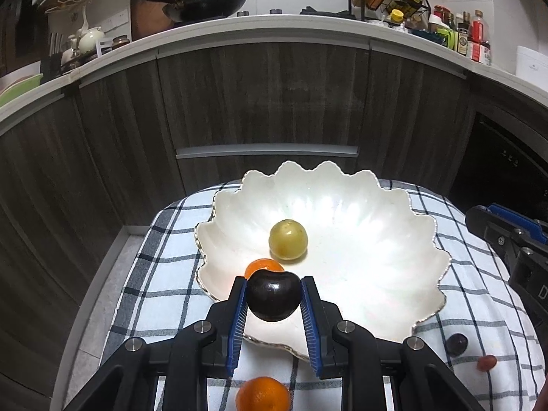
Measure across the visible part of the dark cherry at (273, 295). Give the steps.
Real size: about 2.6 cm
Endpoints: (270, 322), (276, 271)
Apparent size = sqrt((276 - 270)^2 + (322 - 271)^2) = 51 px
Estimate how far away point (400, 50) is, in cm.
43.0
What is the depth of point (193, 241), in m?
0.315
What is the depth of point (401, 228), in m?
0.281
